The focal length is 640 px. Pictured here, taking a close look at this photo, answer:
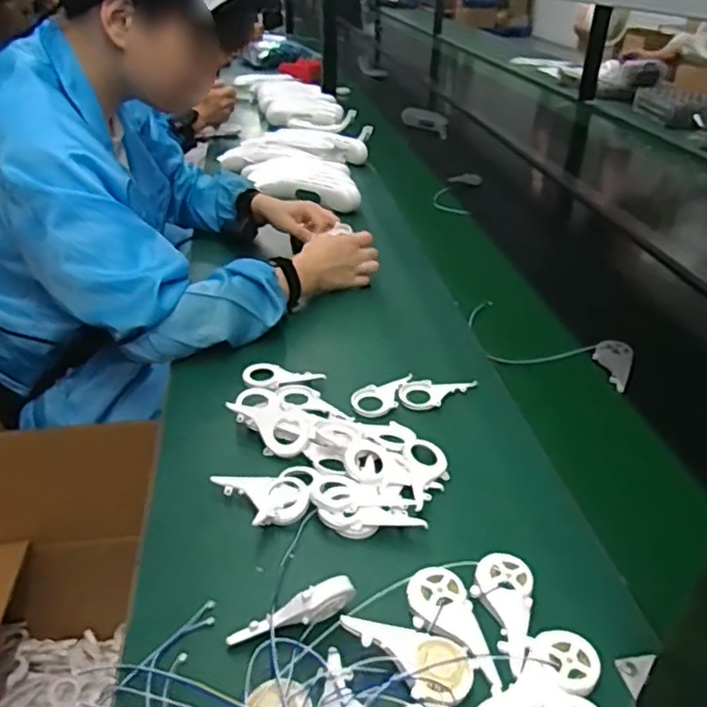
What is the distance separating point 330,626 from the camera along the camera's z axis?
18.02 inches

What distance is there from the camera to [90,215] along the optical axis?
2.432 feet

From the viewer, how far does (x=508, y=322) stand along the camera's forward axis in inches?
35.42

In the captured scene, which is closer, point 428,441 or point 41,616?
point 428,441

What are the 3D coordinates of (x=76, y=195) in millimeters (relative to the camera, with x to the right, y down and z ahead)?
(-319, -182, 735)

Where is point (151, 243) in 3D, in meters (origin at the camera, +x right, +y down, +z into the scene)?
(-0.241, -0.131, 0.761)

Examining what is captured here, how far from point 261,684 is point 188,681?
57 mm

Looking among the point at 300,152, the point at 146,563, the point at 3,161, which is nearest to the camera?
the point at 146,563

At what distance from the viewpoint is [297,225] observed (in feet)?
3.44

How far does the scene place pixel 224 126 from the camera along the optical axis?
1.73m

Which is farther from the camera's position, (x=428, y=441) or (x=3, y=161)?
(x=3, y=161)

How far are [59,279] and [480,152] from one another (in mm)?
1352

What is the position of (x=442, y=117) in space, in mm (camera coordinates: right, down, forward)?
(260, -686, 1854)

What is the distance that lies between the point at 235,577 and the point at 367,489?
140 mm

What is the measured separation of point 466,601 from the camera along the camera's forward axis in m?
0.48

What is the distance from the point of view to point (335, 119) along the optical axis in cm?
180.1

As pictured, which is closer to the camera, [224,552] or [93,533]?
[224,552]

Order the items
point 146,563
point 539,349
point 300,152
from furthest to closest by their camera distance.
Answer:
1. point 300,152
2. point 539,349
3. point 146,563

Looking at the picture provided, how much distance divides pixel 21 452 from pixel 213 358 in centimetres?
36.1

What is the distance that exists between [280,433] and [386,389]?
14.7 cm

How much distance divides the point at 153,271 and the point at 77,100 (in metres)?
0.26

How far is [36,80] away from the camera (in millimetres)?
753

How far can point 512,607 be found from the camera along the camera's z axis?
483mm
